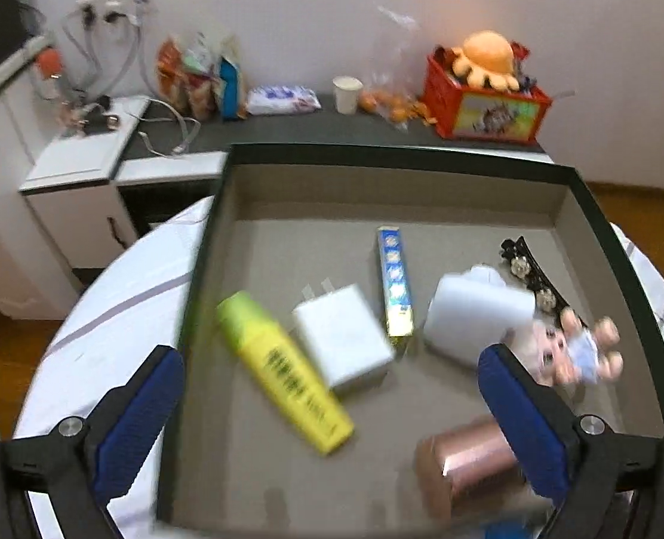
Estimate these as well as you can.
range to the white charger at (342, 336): 0.197 metres
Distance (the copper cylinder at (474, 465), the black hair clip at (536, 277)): 0.156 metres
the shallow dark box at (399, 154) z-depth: 0.252 metres
